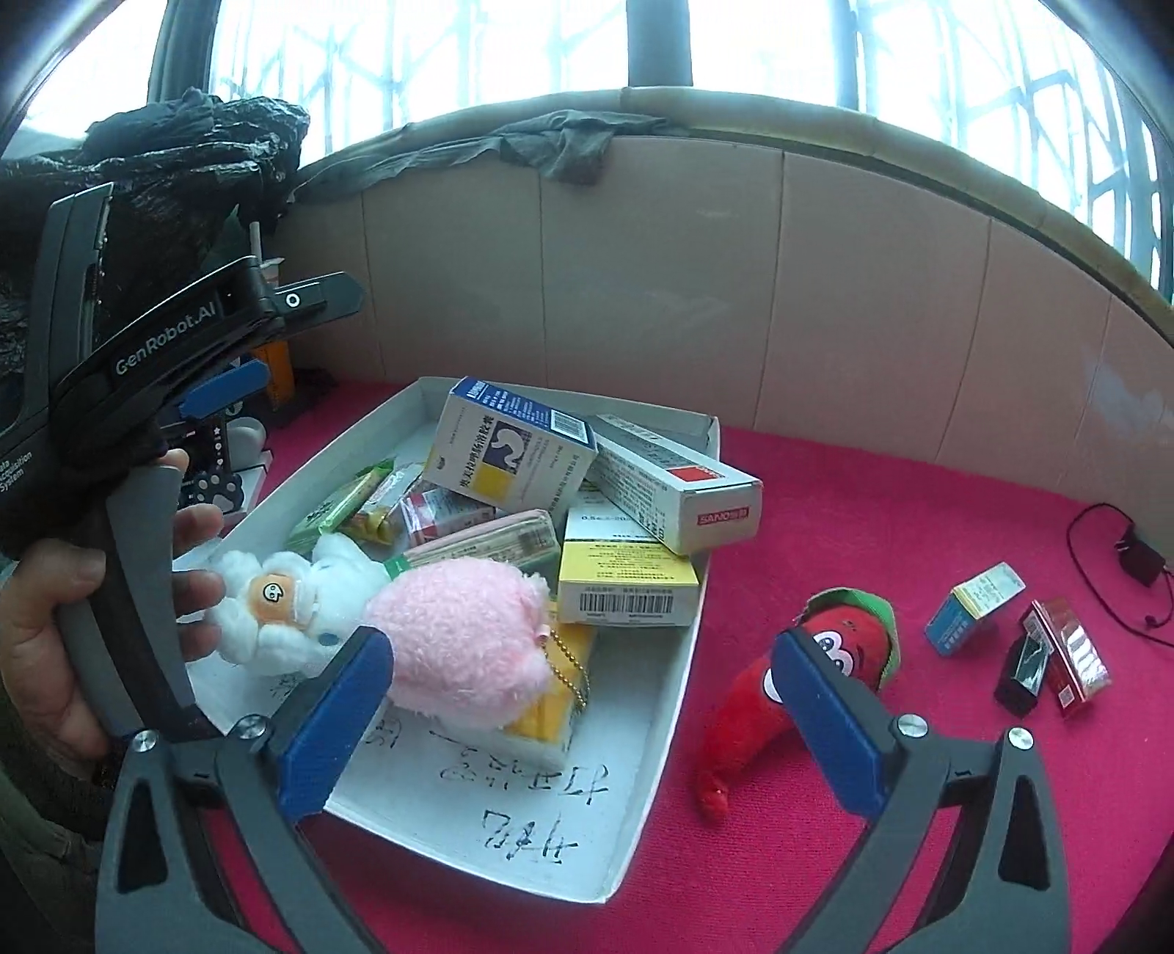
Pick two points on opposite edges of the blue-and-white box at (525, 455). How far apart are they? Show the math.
True span ~ 8.0 cm
Opposite edges: (438, 423), (585, 477)
Span in pixels = sqrt((585 - 438)**2 + (477 - 423)**2) = 157 px
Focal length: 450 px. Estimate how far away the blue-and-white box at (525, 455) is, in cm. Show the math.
Distance = focal length * true span / span in pixels = 450 * 8.0 / 157 = 22.9 cm
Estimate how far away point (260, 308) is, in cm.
9.3
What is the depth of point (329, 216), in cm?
36.6
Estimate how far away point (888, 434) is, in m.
0.348
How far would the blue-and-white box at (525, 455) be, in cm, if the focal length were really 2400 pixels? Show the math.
Distance = focal length * true span / span in pixels = 2400 * 8.0 / 157 = 122.3 cm
